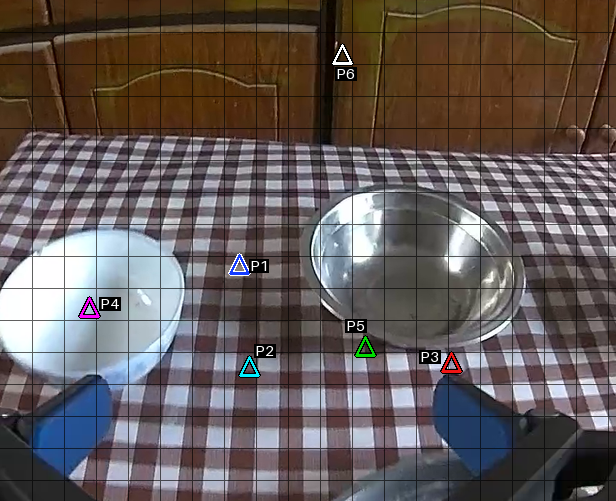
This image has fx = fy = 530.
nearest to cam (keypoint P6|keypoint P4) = keypoint P4
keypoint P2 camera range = 36.5 cm
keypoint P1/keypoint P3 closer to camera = keypoint P3
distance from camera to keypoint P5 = 38.1 cm
